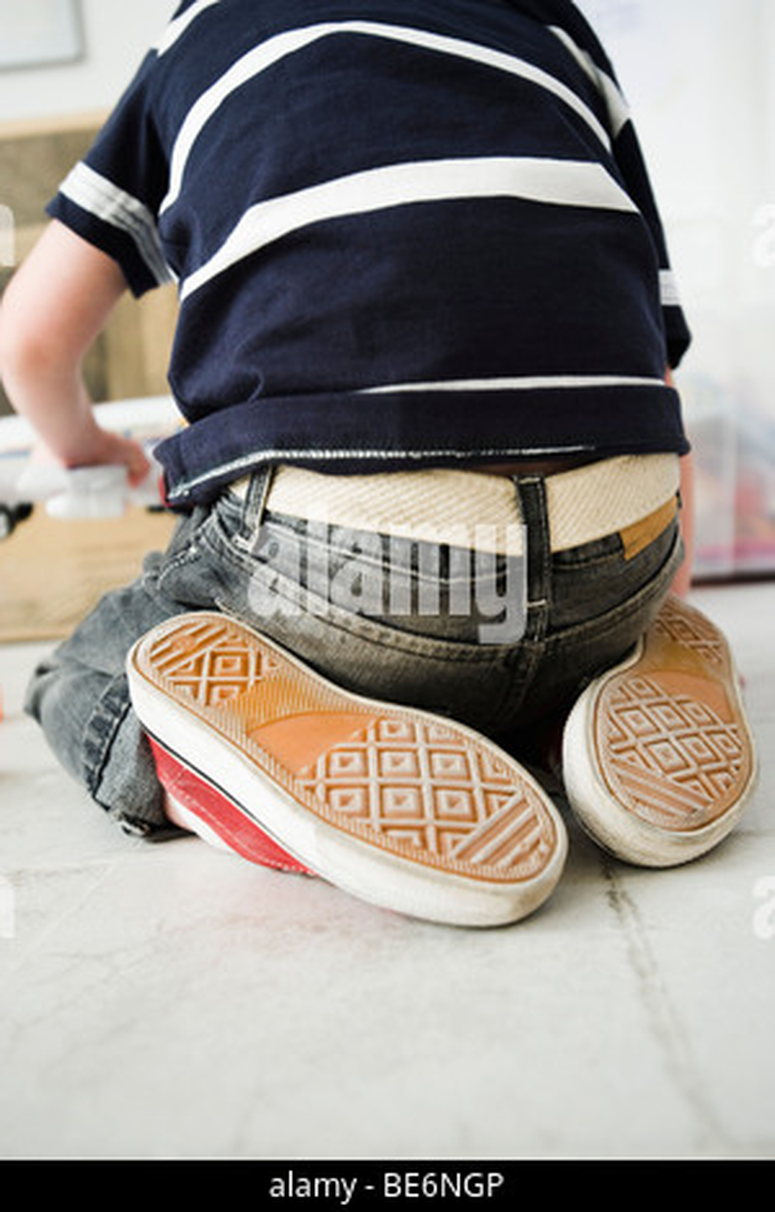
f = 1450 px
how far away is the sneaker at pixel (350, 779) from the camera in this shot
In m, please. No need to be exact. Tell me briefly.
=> Roughly 0.57 m from the viewpoint.
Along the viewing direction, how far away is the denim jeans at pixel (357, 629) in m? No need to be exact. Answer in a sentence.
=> I'd estimate 0.61 m.
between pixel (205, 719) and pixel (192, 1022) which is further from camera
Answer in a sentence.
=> Pixel (205, 719) is deeper.
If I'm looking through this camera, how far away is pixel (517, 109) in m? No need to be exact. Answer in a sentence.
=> It's roughly 0.62 m from the lens.
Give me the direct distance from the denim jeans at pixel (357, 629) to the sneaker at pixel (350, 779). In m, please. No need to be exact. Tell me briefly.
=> About 0.07 m apart.
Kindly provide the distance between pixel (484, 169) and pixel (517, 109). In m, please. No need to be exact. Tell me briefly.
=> Close to 0.04 m.
